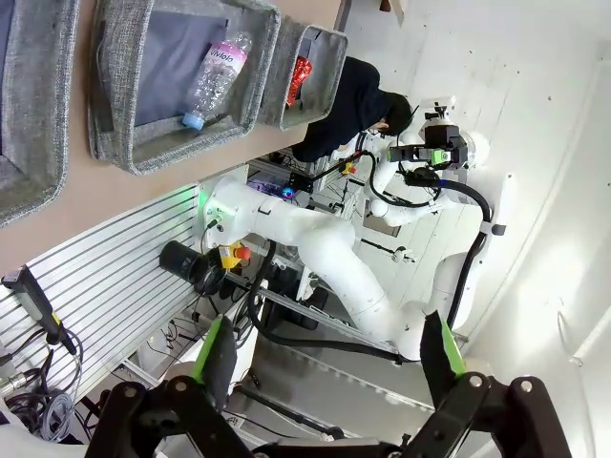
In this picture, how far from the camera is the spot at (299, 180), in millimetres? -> 2093 millimetres from the camera.
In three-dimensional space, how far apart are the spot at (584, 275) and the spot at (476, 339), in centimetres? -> About 200.2 centimetres.
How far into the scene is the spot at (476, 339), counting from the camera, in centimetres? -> The depth is 369.1 centimetres.
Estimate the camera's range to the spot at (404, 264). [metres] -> About 3.881 metres.
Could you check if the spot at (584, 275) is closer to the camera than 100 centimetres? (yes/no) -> No.
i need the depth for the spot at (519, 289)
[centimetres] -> I'd say 304.8 centimetres.
